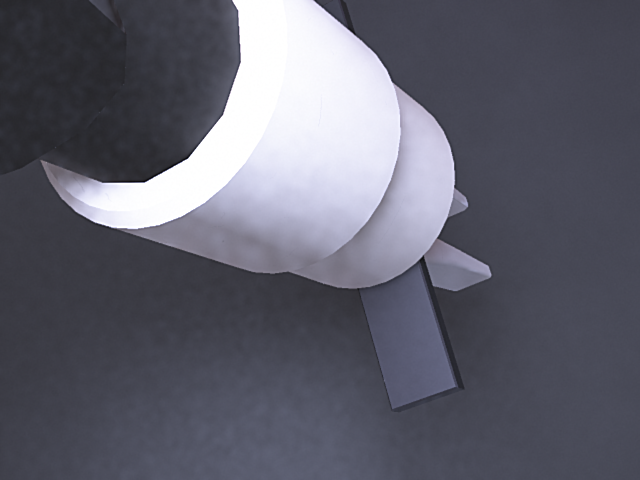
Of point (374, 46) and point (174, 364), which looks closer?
point (174, 364)

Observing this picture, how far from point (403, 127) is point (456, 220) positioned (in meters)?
0.26

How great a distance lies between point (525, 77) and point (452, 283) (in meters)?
0.22

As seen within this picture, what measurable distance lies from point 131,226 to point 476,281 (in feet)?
0.59

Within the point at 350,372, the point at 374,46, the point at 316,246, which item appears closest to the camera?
the point at 316,246

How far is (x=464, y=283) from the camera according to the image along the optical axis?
13.79 inches

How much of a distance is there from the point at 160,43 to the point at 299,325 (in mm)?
330

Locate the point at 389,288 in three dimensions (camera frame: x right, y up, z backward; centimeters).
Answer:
(2.0, -1.4, -28.2)

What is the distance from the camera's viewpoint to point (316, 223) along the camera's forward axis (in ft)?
0.73

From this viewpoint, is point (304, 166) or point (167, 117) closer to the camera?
point (167, 117)

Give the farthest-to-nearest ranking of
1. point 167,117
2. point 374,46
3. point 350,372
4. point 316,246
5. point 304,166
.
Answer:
point 374,46
point 350,372
point 316,246
point 304,166
point 167,117

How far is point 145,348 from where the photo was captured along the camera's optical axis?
1.600 ft

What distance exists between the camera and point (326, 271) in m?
0.26

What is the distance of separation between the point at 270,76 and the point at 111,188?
42mm

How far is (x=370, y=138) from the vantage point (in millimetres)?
223

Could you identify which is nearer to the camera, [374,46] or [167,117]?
[167,117]

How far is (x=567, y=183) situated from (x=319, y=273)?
0.931 ft

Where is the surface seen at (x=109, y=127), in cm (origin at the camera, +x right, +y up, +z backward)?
(-3.8, 2.0, -17.4)

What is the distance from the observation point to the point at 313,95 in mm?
200

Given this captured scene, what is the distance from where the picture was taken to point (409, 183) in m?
0.25

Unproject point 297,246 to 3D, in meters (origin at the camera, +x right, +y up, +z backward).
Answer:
(-0.005, -0.002, -0.228)

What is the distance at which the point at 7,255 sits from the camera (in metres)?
0.50

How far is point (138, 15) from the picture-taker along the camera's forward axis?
0.17 m
